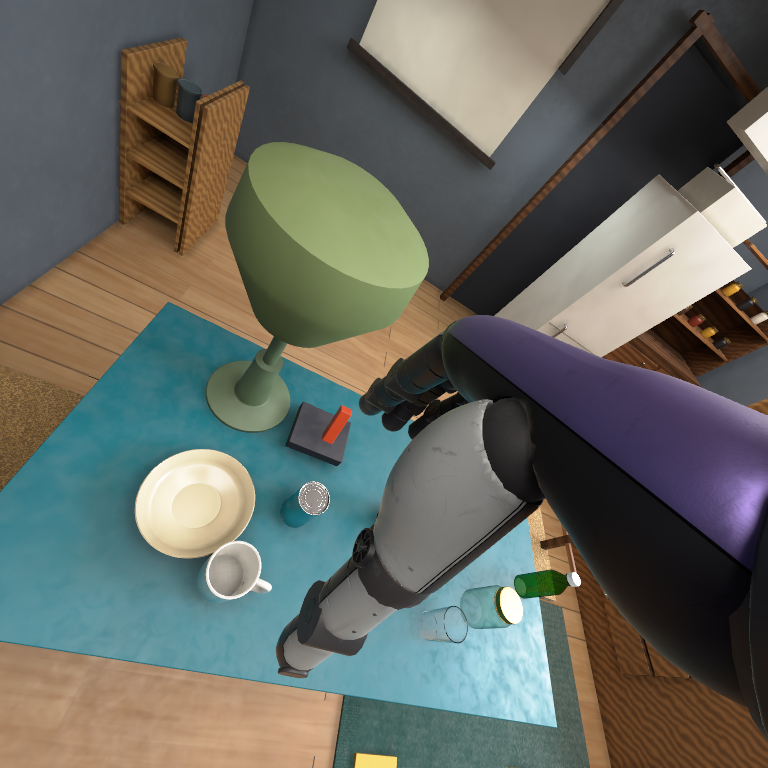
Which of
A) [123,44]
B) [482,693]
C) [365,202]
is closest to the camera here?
[365,202]

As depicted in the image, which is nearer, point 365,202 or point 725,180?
point 365,202

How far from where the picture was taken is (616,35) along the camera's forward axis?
77.75 inches

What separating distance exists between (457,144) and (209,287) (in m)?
1.943

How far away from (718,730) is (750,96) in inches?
126.38

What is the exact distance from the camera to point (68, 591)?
1.764ft

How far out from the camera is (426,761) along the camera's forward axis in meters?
1.319

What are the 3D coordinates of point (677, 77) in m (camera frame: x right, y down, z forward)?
(1.714, -1.790, 2.046)

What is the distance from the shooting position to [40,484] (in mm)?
583

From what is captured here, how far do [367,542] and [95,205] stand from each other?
2.140m

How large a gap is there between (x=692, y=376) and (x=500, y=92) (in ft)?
8.561

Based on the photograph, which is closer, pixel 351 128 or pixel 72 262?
pixel 72 262

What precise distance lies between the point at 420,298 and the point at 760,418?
3.093 meters

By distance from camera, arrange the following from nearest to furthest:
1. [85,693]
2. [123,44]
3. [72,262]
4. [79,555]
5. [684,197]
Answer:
[79,555] → [85,693] → [123,44] → [72,262] → [684,197]

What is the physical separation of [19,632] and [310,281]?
2.097 feet

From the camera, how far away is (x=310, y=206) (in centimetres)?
41.3

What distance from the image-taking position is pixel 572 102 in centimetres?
221.3

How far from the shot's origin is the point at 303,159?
0.446 metres

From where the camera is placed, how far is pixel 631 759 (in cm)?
168.4

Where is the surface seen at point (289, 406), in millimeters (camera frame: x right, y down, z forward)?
(-244, 58, 904)

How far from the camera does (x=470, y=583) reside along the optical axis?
3.053 feet

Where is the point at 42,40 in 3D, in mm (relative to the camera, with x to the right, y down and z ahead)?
(-996, -1001, 1022)

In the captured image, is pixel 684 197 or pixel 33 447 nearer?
pixel 33 447
